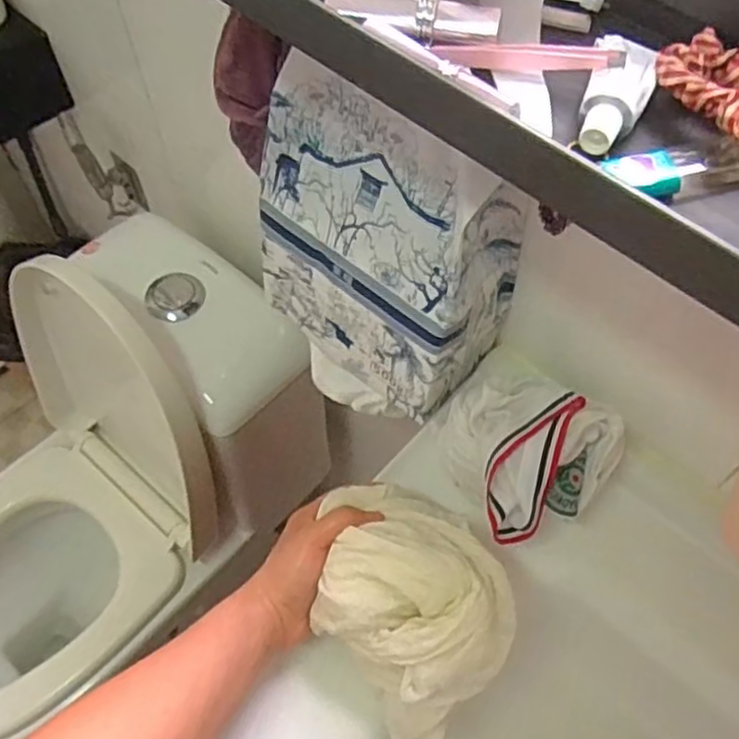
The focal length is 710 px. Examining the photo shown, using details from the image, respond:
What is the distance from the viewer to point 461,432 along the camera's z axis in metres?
0.572

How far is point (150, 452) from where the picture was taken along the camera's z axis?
106.6 cm

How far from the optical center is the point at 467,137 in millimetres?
329

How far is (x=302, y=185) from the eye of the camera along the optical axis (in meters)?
0.570

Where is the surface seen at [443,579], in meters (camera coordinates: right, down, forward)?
(0.049, 0.138, 0.466)

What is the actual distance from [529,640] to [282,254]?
39.4cm

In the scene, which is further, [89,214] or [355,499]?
[89,214]

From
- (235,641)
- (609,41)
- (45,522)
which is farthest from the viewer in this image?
(45,522)

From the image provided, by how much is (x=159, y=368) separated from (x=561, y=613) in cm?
46.1

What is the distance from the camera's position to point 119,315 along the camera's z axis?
735mm

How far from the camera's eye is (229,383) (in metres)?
0.885

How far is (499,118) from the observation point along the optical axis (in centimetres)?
31.1

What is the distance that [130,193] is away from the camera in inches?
43.63

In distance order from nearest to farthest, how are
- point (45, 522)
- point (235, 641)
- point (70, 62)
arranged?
point (235, 641)
point (70, 62)
point (45, 522)

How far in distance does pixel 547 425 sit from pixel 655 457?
0.114m

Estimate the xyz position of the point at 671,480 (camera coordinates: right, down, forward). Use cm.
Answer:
(25.0, 9.2, 57.9)

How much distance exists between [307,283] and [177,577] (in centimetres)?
57.1

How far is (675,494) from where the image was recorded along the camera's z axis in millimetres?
580

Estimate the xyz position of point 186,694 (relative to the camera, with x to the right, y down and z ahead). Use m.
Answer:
(-0.108, 0.193, 0.431)

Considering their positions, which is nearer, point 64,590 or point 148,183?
point 148,183

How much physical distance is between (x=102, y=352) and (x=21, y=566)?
0.373m

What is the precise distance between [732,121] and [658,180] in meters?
0.040

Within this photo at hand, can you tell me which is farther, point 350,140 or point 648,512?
point 648,512
